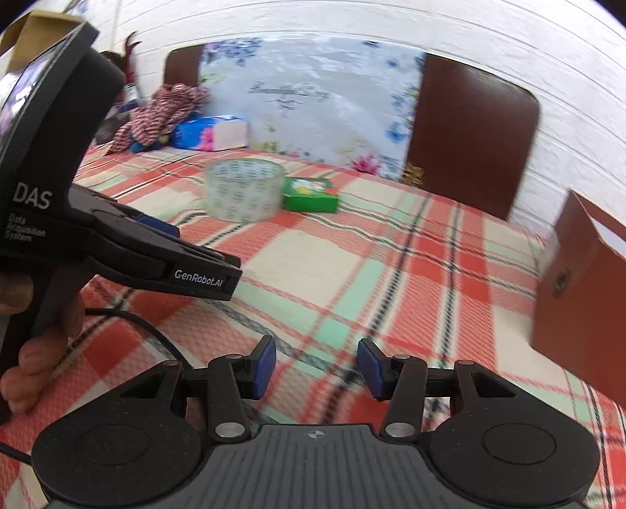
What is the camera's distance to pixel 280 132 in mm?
512

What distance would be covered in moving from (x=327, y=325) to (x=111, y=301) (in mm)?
150

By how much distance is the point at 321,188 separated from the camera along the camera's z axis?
0.325 meters

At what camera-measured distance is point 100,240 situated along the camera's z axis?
0.270 ft

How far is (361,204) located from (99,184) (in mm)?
382

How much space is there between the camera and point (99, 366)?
0.123 metres

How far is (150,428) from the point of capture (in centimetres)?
5.0

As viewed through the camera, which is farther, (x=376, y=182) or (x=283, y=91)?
(x=283, y=91)

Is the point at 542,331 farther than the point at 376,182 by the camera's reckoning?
No

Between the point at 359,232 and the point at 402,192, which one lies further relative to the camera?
the point at 402,192

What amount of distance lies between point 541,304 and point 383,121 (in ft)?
1.223

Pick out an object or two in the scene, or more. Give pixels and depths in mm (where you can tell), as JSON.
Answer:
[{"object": "tape roll", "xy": [245, 192], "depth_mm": 258}, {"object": "brown box", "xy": [583, 305]}]

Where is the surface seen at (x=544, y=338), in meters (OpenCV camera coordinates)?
(0.176, 0.050, 0.171)

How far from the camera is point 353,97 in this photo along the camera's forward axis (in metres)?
0.427

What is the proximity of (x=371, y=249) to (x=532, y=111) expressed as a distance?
377 millimetres

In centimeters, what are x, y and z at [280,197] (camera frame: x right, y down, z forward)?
(-3.8, -8.0, 29.2)

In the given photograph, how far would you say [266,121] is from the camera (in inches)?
20.06

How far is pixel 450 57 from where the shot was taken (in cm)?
34.2
